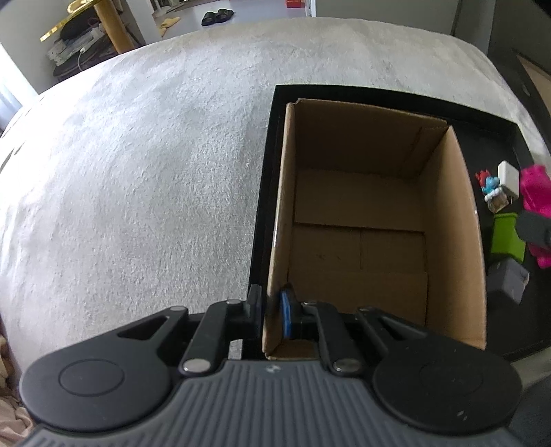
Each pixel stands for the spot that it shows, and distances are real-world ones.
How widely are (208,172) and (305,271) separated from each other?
16.2cm

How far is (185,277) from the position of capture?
247 mm

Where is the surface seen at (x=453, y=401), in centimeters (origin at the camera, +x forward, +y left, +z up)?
(3.7, -4.1, -3.9)

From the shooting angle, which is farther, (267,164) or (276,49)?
(276,49)

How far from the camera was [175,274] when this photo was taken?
0.819 feet

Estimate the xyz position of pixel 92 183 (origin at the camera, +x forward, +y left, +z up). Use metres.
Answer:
(0.322, 0.280, 0.072)

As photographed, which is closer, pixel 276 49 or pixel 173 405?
pixel 173 405

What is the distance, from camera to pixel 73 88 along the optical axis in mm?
520

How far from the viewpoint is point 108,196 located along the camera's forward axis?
11.99 inches

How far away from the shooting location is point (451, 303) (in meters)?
0.159

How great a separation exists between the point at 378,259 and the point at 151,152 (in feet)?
1.039

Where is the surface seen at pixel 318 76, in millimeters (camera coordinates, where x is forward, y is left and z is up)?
(359, -75, 250)

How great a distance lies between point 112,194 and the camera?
0.999ft

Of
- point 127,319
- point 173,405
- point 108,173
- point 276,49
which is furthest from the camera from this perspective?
point 276,49

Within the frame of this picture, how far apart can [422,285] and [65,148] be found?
2.082ft

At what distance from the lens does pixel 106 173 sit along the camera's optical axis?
0.323 meters

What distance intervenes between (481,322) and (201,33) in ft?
2.456

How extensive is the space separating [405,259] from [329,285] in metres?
0.078

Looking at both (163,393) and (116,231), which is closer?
(163,393)

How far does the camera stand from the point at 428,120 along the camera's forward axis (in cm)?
17.0

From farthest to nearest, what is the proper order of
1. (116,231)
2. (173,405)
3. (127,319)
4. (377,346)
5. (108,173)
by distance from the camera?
(108,173)
(116,231)
(127,319)
(377,346)
(173,405)

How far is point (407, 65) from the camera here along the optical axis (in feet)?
1.182

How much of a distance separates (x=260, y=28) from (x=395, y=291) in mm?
608
